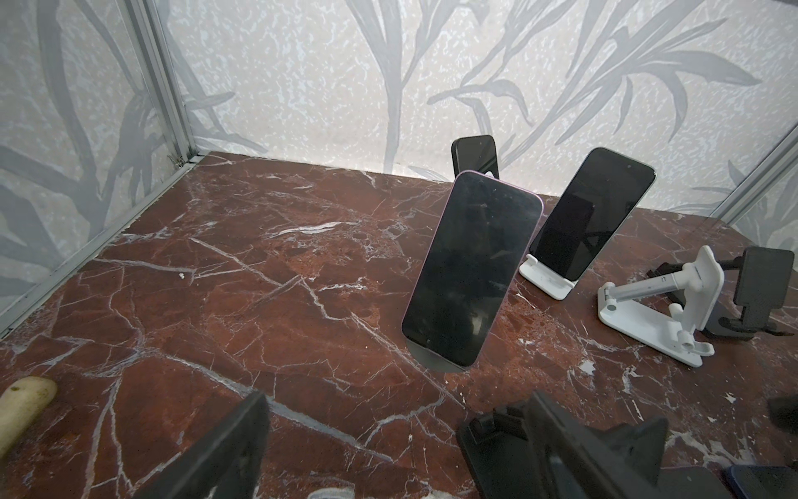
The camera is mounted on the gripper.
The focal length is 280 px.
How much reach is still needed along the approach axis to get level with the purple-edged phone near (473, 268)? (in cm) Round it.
14
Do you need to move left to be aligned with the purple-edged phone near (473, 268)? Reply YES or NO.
NO
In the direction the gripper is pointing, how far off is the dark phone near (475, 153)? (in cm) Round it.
26
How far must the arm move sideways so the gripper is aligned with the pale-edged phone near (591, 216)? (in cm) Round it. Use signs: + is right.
24
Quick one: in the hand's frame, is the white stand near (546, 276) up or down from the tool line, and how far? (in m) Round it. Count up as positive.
-0.12
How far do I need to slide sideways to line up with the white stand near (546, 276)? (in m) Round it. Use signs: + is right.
0.21
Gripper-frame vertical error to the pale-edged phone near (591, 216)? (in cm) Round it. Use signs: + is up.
-3
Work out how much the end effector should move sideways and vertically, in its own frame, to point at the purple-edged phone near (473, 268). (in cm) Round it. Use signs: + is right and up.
(6, -3)
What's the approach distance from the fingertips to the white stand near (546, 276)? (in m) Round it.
0.27
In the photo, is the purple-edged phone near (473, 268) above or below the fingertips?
above
